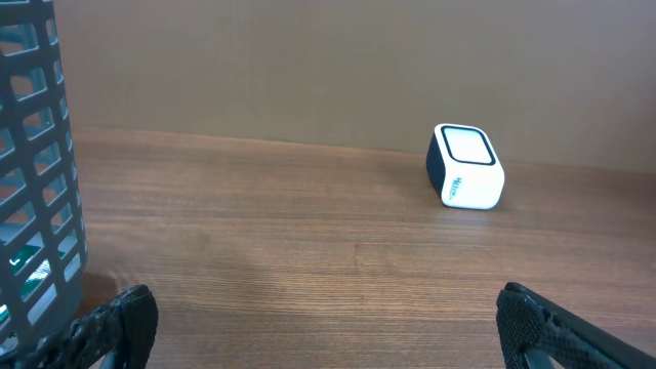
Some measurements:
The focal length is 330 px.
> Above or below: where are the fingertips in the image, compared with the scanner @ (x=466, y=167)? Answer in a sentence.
The fingertips appear below the scanner @ (x=466, y=167) in the image.
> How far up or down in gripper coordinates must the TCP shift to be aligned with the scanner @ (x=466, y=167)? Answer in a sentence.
For the arm to point straight at the scanner @ (x=466, y=167), its up/down shift in the gripper's own frame is 11.2 centimeters down.
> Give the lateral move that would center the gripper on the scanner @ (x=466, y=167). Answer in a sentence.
Compared with the fingertips, the scanner @ (x=466, y=167) sits off to the side by 19.4 centimeters to the right.
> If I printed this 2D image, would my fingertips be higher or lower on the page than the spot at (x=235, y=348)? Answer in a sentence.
The fingertips are higher in the 2D image.
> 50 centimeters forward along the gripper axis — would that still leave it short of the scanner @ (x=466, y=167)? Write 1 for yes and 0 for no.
0
